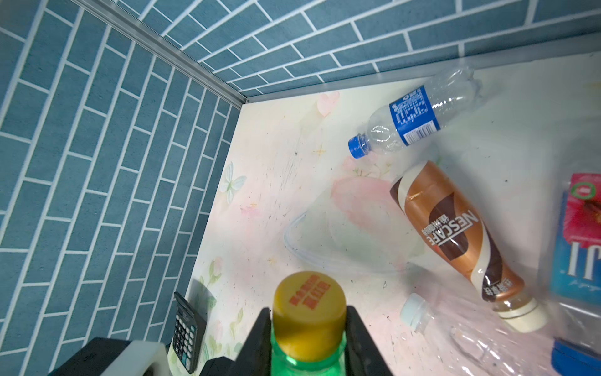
(1) Which vertical rule-of-thirds line is the brown bottle at <445, 218> farther from: right or left?
Solution: Left
(2) After rotating the picture a whole turn, is the blue-labelled bottle at <405, 120> on the right or left of the yellow cap at <310, 302>?
Solution: Right
(3) If the yellow cap at <310, 302> drifted to the right in the image, would it gain clearance from the blue-labelled bottle at <405, 120>?
Solution: No
(4) Picture a shutter sliding down over the image from the top. Which gets covered first: the brown bottle at <445, 218> or the blue cap at <355, 143>?
Solution: The blue cap
(5) To slide the brown bottle at <445, 218> toward the centre of the photo, which side of it should you push on, right or left?
Solution: Right
(6) Suppose a laser rangefinder on the camera measures both. Which reflection returns later, the blue-labelled bottle at <405, 120> or the yellow cap at <310, 302>?
Solution: The blue-labelled bottle
